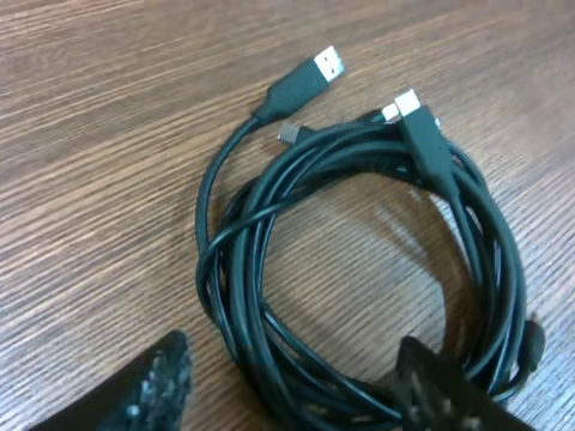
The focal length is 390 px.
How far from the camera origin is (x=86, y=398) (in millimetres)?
62

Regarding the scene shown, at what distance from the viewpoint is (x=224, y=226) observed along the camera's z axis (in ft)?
0.397

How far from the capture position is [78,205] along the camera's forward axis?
0.133m

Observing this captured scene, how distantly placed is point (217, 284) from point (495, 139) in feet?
0.496

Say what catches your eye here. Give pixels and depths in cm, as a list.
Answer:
- flat silver-tipped plug (326, 60): 17.0 cm

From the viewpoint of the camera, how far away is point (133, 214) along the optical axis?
0.136 m

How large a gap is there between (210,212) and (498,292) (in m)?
0.109

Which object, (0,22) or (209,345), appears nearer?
(209,345)

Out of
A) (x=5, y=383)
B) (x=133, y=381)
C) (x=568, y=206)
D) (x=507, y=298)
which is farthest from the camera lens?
(x=568, y=206)

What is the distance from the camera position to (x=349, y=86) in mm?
178

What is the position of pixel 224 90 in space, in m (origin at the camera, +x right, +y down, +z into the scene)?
(-0.026, -0.052, 0.162)

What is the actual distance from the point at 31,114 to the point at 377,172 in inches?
5.23

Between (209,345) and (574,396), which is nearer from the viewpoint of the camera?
(209,345)

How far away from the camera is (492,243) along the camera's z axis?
0.467ft

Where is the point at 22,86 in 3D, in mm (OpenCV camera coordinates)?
(-98, -47, 144)

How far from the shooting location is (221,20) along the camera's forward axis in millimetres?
175

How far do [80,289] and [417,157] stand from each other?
120 millimetres

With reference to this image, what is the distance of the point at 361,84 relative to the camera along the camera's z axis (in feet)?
0.589
